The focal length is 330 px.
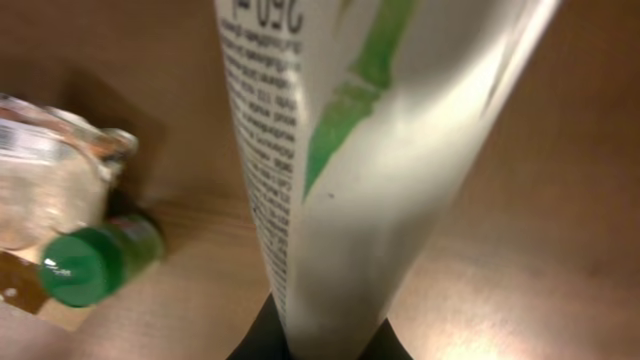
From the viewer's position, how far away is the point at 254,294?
1.114 ft

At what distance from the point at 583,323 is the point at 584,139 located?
0.167m

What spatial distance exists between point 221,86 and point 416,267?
0.259 m

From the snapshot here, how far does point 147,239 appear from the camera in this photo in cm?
32.6

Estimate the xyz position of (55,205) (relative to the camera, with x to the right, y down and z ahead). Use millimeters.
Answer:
(-269, 27, 330)

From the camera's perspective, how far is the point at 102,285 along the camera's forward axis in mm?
269

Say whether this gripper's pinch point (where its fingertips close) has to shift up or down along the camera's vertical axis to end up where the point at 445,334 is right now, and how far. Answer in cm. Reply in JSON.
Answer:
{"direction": "down", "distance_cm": 11.6}

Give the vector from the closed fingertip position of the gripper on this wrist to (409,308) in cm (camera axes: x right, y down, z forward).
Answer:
(9.0, 9.2, 22.1)

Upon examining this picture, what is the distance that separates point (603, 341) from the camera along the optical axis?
0.291 m

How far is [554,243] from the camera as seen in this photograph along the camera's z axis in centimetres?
28.8

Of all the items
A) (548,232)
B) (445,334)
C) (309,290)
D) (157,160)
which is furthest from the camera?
(157,160)

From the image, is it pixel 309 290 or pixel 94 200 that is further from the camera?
pixel 94 200

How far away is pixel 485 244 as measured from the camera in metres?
0.298

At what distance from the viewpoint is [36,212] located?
1.103ft

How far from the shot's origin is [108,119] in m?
0.343

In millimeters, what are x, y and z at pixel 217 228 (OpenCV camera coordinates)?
(-104, 52, 337)

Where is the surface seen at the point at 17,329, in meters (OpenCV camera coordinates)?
(-0.365, 0.184, 0.393)

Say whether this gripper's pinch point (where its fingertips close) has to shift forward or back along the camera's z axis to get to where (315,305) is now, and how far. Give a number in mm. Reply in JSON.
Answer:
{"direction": "back", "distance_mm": 43}

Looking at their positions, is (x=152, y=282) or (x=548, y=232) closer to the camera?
(x=548, y=232)

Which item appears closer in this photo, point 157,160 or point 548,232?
point 548,232

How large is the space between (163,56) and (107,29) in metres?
0.069

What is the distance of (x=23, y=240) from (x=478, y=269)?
454 millimetres

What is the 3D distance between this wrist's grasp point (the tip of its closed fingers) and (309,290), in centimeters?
4.6

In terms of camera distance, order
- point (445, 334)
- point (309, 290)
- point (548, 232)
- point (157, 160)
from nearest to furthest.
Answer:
point (309, 290) < point (548, 232) < point (445, 334) < point (157, 160)

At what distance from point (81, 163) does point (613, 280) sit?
1.679 feet

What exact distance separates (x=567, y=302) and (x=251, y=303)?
0.302 m

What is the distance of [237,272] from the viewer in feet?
1.114
